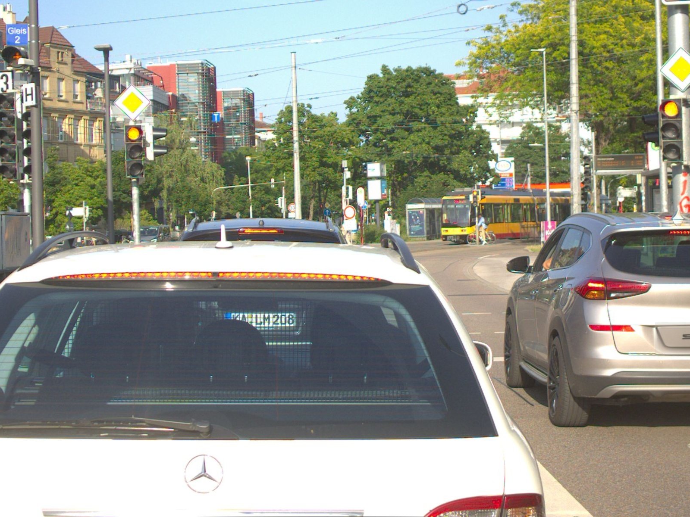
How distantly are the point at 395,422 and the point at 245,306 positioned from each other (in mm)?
465

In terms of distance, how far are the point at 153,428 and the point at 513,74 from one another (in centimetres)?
7010

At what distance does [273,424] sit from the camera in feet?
11.2

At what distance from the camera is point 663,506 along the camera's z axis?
8297 mm

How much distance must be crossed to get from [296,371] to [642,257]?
7.43 m

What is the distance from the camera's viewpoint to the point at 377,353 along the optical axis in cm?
351

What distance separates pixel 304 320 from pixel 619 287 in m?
7.17

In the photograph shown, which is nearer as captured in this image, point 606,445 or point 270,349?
point 270,349

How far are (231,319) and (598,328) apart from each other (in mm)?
7291

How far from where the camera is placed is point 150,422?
3.33m

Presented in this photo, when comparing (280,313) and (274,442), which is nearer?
(274,442)

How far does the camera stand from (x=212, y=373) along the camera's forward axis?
357 cm

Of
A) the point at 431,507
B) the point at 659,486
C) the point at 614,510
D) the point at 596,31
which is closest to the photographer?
the point at 431,507

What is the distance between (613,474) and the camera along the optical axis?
939 centimetres

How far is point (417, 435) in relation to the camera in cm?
341

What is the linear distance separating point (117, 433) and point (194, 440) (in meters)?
0.17

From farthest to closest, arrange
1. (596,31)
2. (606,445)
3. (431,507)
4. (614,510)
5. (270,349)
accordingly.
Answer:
(596,31) > (606,445) > (614,510) > (270,349) > (431,507)

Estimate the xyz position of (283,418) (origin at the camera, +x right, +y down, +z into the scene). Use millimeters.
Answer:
(-146, 382, 3538)

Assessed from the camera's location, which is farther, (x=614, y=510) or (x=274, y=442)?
(x=614, y=510)

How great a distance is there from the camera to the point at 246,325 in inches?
143

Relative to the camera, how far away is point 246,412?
3363 mm

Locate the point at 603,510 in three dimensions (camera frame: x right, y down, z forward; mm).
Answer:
(1422, 1374, 8149)

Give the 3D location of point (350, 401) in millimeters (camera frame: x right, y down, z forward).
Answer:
(13, 351, 3649)
